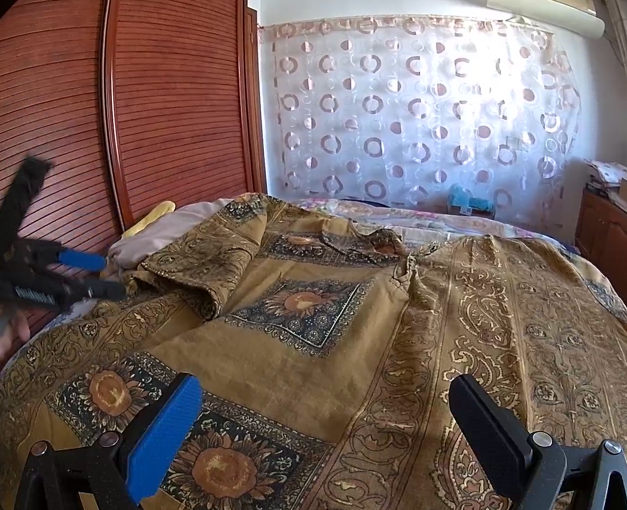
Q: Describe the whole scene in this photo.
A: A large brown patterned fabric lies rumpled across a bed in a bedroom. Black gripper jaws reach in along the bottom edge, and another dark gripper-like device is at the left. Behind the bed are a reddish-brown slatted wardrobe and a bright window covered by a sheer curtain.
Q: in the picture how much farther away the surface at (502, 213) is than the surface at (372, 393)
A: 1550 mm
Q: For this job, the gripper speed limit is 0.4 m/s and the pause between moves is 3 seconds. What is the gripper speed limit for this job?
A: The gripper speed limit is 0.4 m/s.
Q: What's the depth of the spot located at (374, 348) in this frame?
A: 200 mm
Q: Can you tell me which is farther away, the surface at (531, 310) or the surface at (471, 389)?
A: the surface at (531, 310)
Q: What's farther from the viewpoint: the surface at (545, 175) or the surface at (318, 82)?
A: the surface at (318, 82)
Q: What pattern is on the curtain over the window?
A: Circles and rings
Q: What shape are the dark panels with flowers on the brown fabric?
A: The dark flowered panels are roughly square.
